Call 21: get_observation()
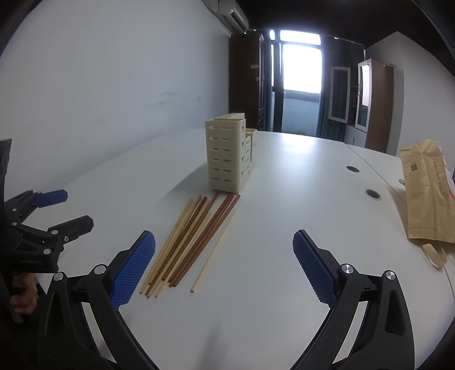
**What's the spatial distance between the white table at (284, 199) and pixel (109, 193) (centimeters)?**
45.2 centimetres

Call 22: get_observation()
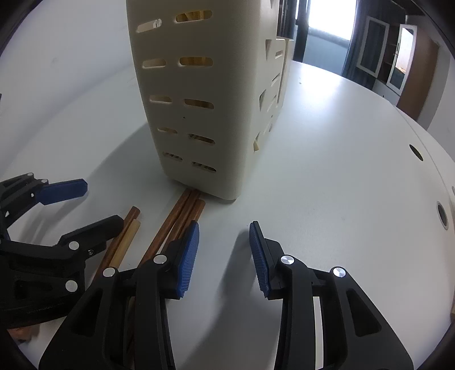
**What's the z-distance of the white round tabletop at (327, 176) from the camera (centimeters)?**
15.0 centimetres

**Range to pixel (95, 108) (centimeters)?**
24.2 centimetres

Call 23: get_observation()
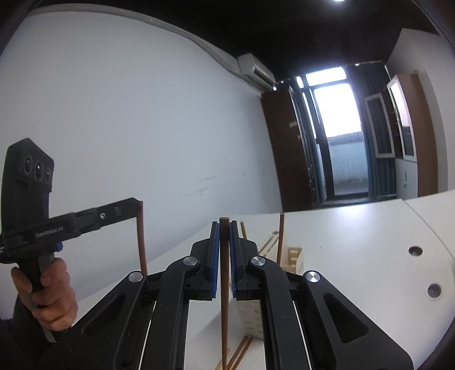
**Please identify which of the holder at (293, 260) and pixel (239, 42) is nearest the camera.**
the holder at (293, 260)

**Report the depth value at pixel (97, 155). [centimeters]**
60.7 centimetres

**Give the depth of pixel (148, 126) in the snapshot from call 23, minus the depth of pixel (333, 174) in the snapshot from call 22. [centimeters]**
68.6 centimetres

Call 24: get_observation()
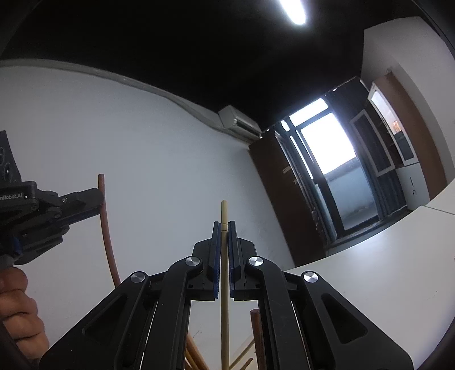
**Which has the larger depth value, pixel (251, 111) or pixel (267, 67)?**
pixel (251, 111)

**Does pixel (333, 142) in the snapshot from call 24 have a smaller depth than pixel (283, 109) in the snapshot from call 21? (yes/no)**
yes

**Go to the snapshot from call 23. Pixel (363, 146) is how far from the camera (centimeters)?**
233.5 centimetres

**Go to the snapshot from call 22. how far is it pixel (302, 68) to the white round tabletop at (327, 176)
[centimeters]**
49.0 centimetres

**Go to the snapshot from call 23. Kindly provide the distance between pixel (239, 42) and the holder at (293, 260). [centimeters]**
237.8 centimetres

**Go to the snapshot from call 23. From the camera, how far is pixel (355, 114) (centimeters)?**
226.6 centimetres

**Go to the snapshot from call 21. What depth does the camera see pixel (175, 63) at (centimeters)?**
103.2 centimetres

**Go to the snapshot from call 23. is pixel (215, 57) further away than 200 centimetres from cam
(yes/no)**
no

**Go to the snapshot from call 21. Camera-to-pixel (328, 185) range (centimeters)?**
43.0 centimetres

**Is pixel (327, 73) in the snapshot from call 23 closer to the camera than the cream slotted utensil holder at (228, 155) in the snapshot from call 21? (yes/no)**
no

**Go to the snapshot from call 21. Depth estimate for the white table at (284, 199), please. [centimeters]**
37.7 centimetres

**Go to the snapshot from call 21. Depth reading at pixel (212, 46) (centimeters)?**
147.4 centimetres

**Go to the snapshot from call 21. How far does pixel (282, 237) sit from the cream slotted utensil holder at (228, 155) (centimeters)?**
19.5 centimetres

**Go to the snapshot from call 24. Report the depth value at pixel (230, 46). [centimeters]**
137.9 centimetres

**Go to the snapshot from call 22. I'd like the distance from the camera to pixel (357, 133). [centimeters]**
21.0 centimetres

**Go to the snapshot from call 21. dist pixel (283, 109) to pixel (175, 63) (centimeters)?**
252.2 centimetres

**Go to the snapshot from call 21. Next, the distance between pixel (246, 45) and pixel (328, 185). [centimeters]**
231.1 centimetres

